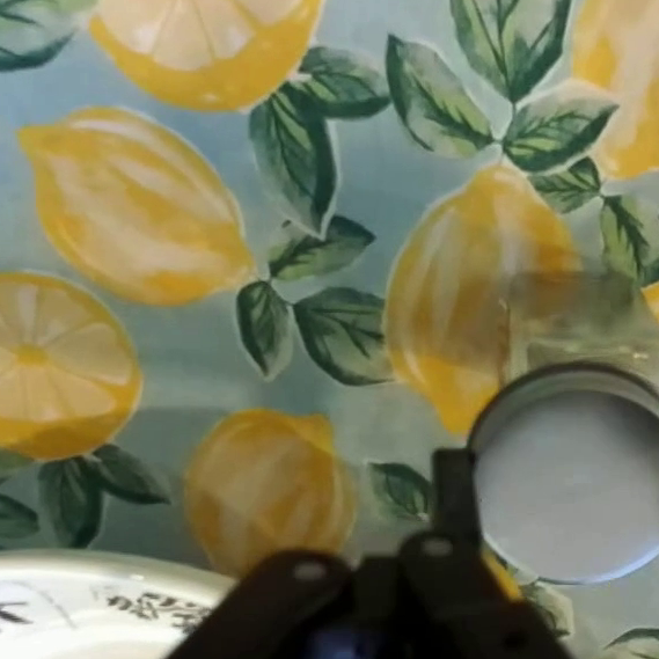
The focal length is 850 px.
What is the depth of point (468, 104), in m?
0.271
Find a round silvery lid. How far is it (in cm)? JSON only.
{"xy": [577, 434], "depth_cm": 16.5}
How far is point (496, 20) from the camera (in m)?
0.262
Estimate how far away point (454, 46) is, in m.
0.266
